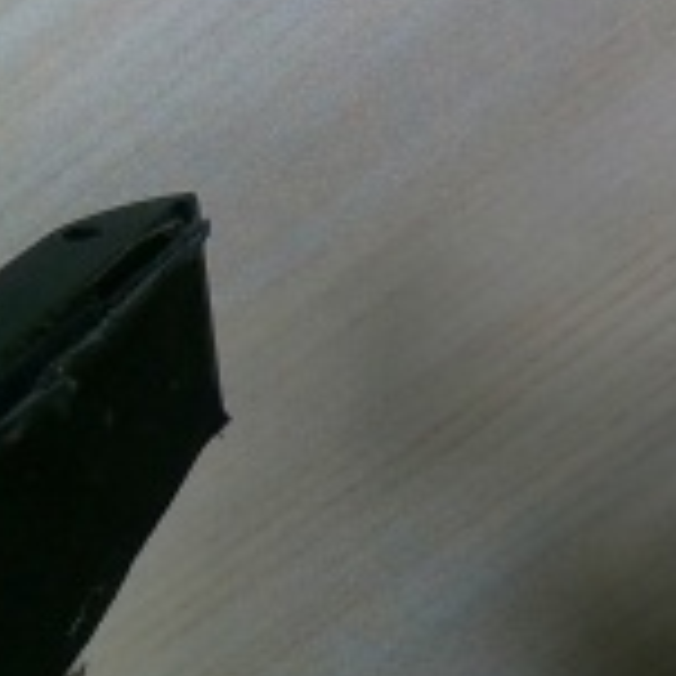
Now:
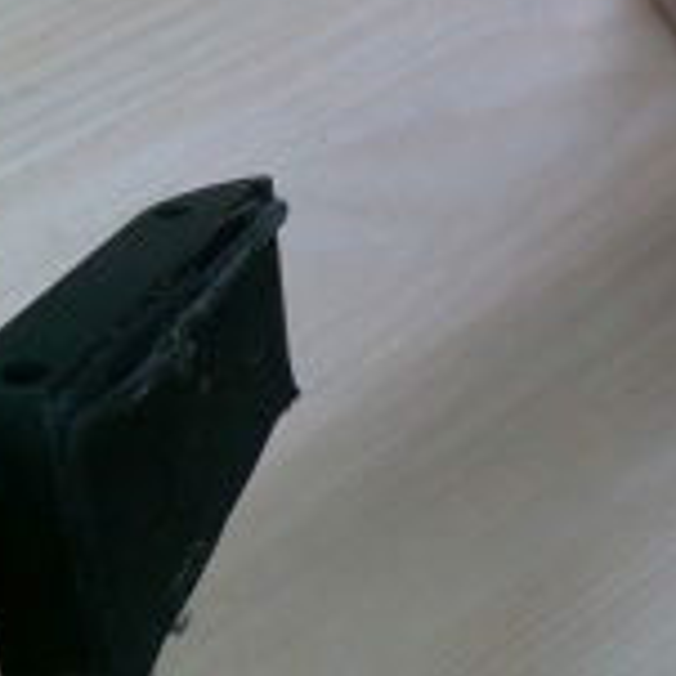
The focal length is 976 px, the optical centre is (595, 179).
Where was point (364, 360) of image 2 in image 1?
out of view
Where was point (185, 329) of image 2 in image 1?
on the gripper
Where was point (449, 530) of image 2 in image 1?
out of view
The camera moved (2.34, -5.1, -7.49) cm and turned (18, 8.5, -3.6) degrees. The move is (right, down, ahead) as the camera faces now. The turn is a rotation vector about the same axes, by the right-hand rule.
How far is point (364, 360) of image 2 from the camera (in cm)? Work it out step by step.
In image 1: out of view, so can't triangulate
Depth by eye ≈ 19.8 cm
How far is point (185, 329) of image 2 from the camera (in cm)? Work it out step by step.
In image 1: it moves with the camera, so can't triangulate
Depth by eye ≈ 7.5 cm
